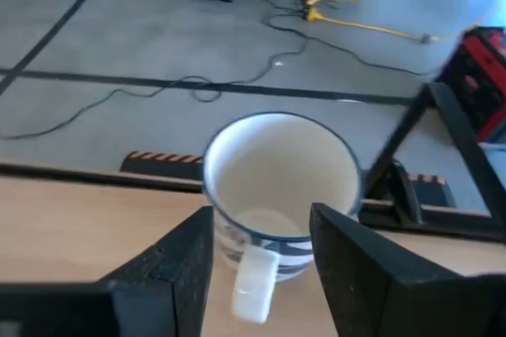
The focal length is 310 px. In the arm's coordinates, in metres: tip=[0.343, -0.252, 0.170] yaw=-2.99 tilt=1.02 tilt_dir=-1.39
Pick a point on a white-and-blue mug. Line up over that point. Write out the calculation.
White-and-blue mug: pixel (275, 148)
Spot straight below the gripper: (256, 312)
Gap right in the image: about 0.014 m
Gap up in the image: about 0.075 m
Image right, in the arm's axes = (cos(yaw), sin(yaw)) = (cos(-2.99), sin(-2.99)) = (-0.989, -0.151)
Image up, in the arm's axes = (-sin(yaw), cos(yaw)) = (0.151, -0.989)
Move = gap right * image right + gap up * image up = 0.014 * (-0.989, -0.151) + 0.075 * (0.151, -0.989) = (-0.003, -0.076) m
New position = tip + move = (0.343, -0.252) + (-0.003, -0.076) = (0.340, -0.328) m
Length of the move = sqrt((-0.003)^2 + (-0.076)^2) = 0.076 m
Lined up before moving (within 0.02 m)? 0.076 >= 0.02, so no
